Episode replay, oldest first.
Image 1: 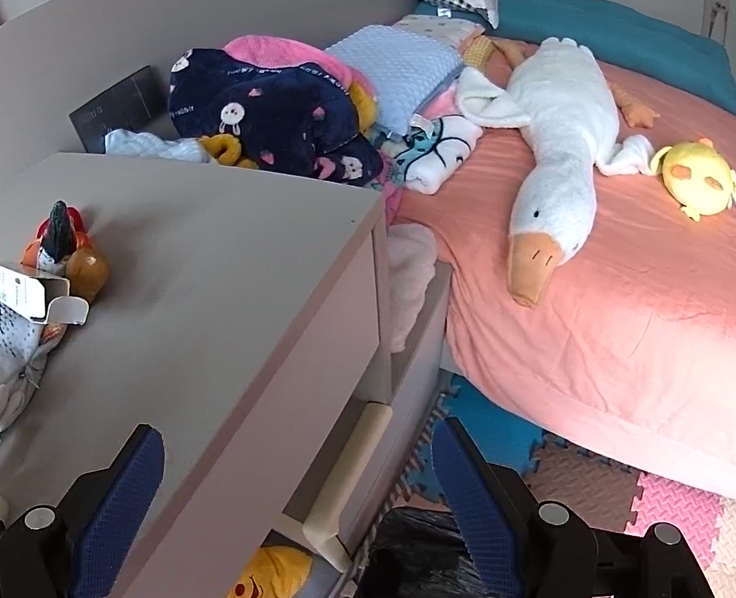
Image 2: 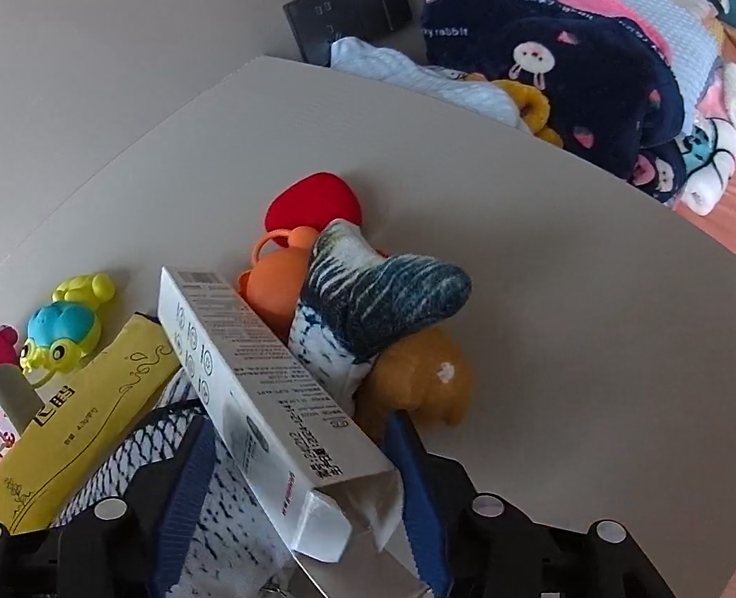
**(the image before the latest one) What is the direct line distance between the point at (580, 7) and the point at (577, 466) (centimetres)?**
160.3

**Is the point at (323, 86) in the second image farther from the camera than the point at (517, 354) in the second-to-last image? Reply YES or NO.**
NO

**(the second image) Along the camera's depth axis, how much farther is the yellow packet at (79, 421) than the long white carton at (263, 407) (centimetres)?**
3.8

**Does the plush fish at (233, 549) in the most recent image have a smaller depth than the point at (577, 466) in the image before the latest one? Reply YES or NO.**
YES

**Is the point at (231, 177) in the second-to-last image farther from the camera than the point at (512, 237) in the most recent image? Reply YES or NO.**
YES

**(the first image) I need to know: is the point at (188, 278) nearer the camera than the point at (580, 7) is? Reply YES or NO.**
YES

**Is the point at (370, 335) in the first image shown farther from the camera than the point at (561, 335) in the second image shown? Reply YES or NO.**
YES

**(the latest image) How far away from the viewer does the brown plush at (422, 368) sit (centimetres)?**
13.0

